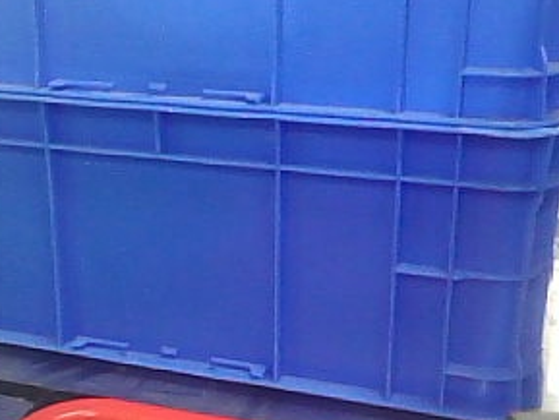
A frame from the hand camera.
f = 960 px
Relative to the camera, the point at (432, 120) sits at a depth of 18 in.
From the lens, the point at (469, 148) is about 18 in away.
From the viewpoint of this photo, the point at (258, 130) is 20 in away.
From the lens, the point at (488, 115) is about 18 in away.
Relative to the camera, the point at (399, 328) sits at a depth of 20 in.
The camera depth at the point at (70, 47) is 21 in.
The actual distance between the point at (258, 130) and the point at (488, 115) is close to 5 in.
